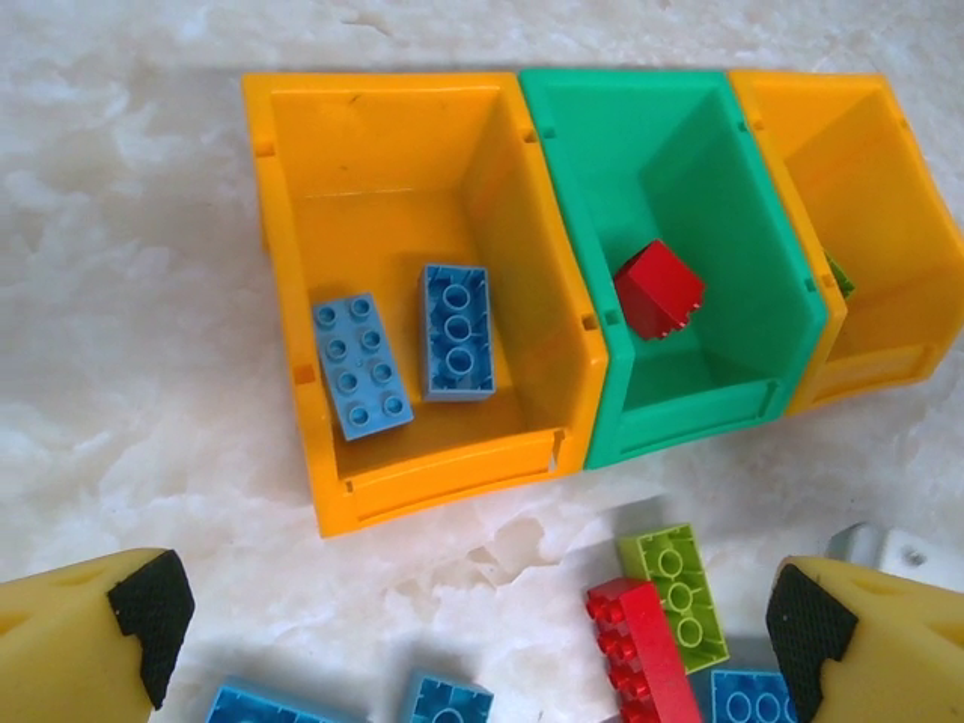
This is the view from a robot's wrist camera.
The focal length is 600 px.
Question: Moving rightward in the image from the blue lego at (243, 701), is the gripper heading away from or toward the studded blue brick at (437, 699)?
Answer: toward

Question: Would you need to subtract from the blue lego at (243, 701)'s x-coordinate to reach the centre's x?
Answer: no

